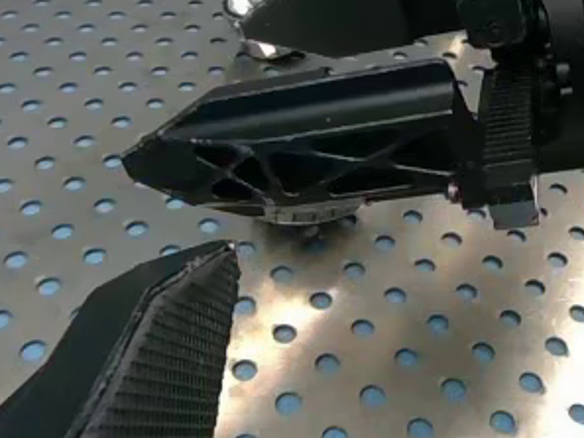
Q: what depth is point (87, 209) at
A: About 0.247 m.
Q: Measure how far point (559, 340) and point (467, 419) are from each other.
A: About 0.038 m.
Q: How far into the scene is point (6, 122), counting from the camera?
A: About 0.274 m.
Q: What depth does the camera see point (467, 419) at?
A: About 0.196 m.
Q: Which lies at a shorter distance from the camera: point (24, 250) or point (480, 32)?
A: Point (480, 32).
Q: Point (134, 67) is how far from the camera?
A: About 0.302 m.
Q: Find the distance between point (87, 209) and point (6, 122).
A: About 0.052 m.
